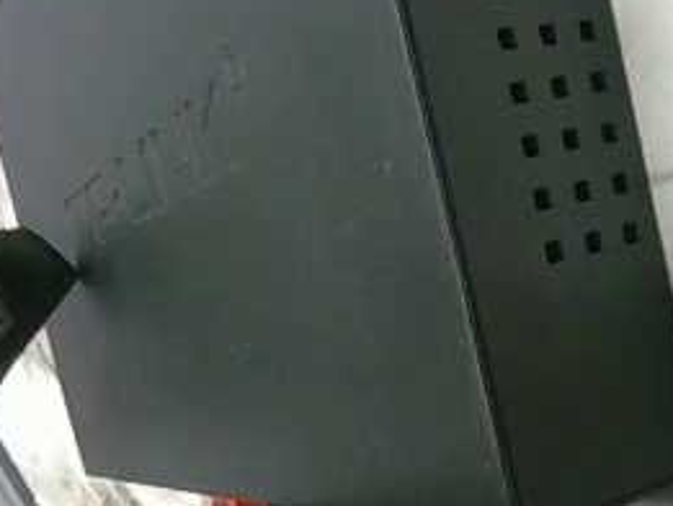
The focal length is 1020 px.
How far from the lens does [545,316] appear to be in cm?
9.3

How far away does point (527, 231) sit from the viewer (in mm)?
94

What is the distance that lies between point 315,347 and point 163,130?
0.142ft

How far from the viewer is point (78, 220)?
18.6cm

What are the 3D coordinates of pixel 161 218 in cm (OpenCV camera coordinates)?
(-2.5, -0.5, 15.0)

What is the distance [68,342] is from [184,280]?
71 mm

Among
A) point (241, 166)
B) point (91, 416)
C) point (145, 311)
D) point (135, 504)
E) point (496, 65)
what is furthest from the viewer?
point (135, 504)

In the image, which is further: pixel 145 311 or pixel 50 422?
pixel 50 422

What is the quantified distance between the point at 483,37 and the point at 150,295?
0.276ft

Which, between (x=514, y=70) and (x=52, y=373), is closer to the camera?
(x=514, y=70)

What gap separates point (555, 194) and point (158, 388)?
0.092 meters

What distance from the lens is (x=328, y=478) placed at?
0.396 ft

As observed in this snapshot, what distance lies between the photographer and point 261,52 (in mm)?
114

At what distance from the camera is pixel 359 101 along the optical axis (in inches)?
3.88

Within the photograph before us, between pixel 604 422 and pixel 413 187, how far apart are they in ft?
0.094

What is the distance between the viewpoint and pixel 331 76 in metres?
0.102

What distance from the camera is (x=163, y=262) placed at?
15.4 centimetres

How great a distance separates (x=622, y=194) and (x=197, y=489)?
92 millimetres

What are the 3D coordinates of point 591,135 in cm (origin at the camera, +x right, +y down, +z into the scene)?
(2.5, -1.1, 9.8)

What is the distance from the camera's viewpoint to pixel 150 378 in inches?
6.70

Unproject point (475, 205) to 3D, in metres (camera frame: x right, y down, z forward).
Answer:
(0.013, -0.004, 0.092)

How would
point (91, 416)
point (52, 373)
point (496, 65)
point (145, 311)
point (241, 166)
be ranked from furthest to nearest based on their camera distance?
point (52, 373) > point (91, 416) > point (145, 311) > point (241, 166) > point (496, 65)

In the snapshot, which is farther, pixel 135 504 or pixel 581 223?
pixel 135 504
